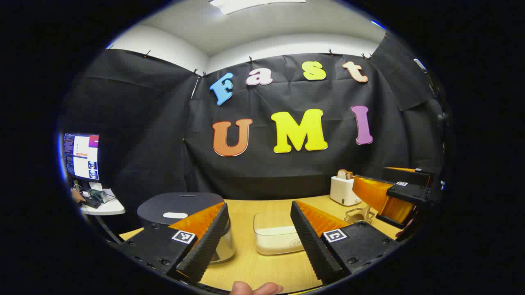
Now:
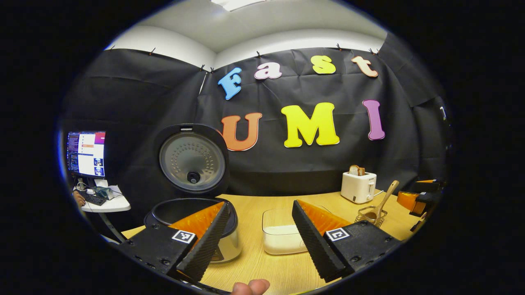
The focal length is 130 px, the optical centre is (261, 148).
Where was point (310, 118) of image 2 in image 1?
[299, 124]
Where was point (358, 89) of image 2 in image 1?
[348, 94]
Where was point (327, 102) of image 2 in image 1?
[316, 108]
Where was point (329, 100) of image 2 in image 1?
[318, 106]
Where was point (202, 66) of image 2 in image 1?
[195, 70]
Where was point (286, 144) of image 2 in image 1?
[275, 150]
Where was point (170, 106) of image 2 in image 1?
[162, 110]
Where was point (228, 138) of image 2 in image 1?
[219, 143]
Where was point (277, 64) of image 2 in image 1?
[269, 70]
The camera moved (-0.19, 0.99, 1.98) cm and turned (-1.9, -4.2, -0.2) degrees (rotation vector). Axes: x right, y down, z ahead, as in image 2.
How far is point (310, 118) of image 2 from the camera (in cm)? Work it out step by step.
Match in image 1: (299, 124)
Lens distortion: too large to triangulate
Depth by eye ≈ 67.5 cm
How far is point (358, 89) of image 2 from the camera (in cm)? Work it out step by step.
Match in image 1: (348, 94)
Lens distortion: too large to triangulate
Depth by eye ≈ 54.7 cm
